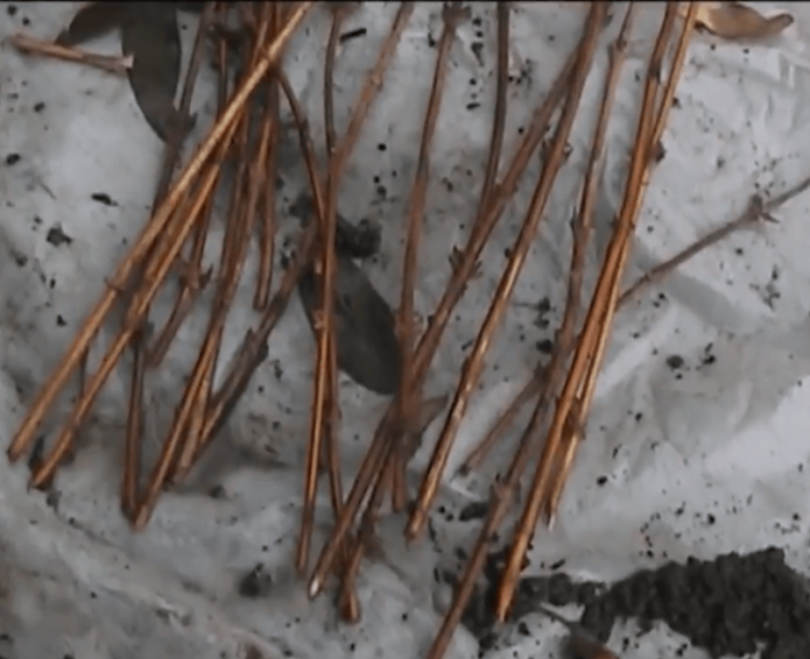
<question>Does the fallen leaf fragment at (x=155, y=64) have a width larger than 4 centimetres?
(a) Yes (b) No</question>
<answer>(b) No</answer>
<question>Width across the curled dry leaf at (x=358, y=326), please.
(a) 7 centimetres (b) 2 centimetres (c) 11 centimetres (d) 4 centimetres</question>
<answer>(b) 2 centimetres</answer>
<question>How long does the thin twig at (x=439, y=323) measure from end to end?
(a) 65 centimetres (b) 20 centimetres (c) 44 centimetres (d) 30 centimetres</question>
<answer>(b) 20 centimetres</answer>
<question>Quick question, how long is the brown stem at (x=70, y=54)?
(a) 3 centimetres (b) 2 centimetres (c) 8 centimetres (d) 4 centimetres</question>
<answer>(d) 4 centimetres</answer>
